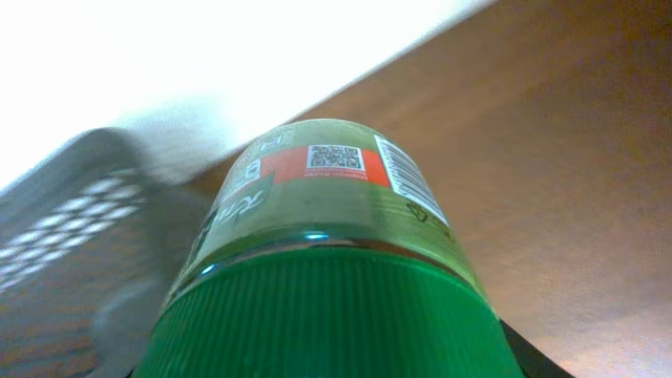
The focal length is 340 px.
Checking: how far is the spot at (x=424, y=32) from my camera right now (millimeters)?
483 millimeters

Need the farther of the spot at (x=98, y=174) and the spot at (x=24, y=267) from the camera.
the spot at (x=24, y=267)

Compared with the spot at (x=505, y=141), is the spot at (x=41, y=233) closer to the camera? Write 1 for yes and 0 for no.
1

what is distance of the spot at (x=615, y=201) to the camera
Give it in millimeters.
377 millimeters

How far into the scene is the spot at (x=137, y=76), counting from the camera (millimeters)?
375 millimeters

